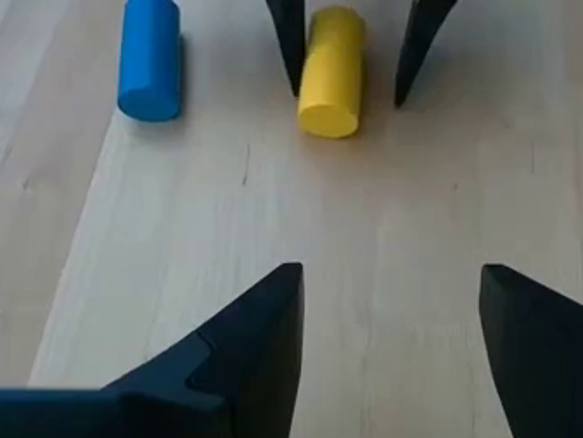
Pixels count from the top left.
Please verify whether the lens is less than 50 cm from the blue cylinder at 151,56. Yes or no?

yes

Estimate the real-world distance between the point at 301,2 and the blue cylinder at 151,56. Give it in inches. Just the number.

3.0

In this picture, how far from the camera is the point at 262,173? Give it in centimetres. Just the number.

27.4

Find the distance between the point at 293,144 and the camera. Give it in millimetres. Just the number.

279

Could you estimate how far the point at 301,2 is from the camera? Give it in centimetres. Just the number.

26.5

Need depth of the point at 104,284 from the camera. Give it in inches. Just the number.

10.1

